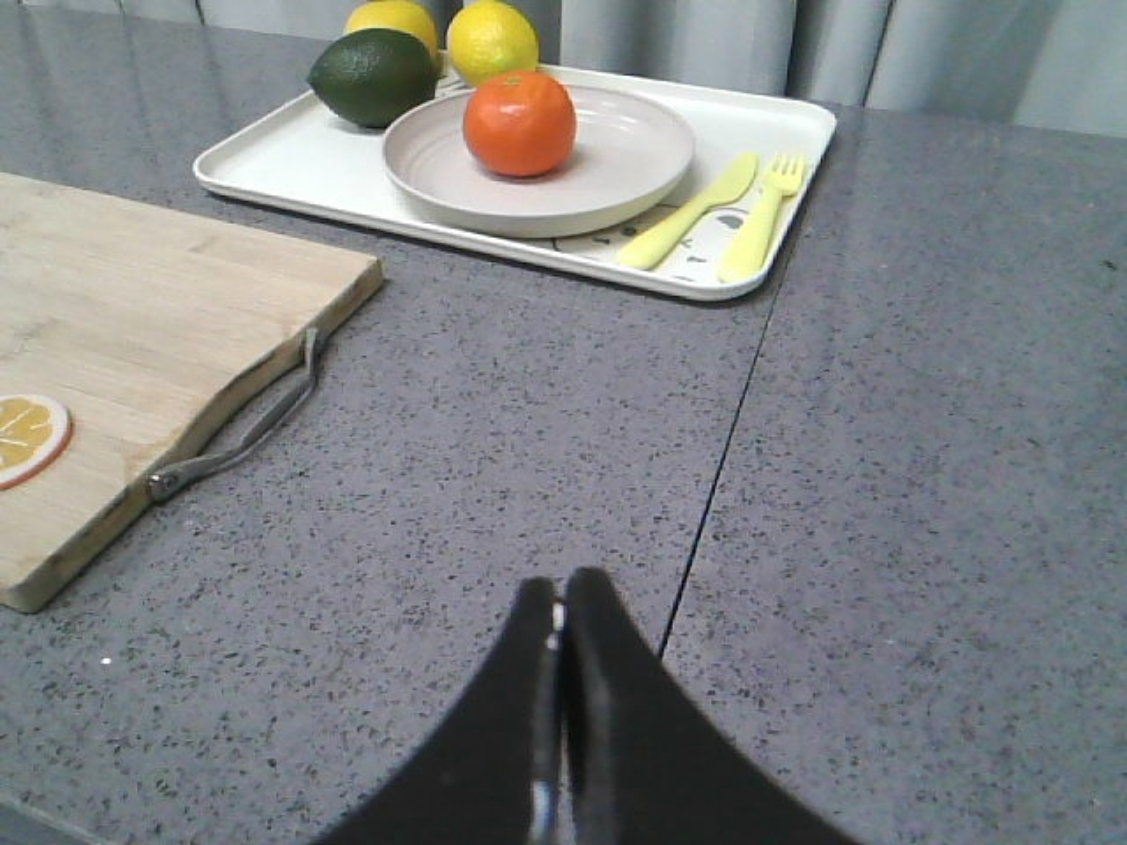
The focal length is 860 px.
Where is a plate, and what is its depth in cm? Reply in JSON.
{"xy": [631, 154], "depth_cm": 58.5}
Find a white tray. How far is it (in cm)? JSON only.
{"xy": [300, 159], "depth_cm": 59.6}
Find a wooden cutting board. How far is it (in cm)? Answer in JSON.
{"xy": [150, 317], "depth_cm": 43.0}
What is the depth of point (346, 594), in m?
0.32
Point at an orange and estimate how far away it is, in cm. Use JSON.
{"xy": [518, 124], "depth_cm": 52.5}
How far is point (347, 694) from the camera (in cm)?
28.9
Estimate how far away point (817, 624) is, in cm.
30.8
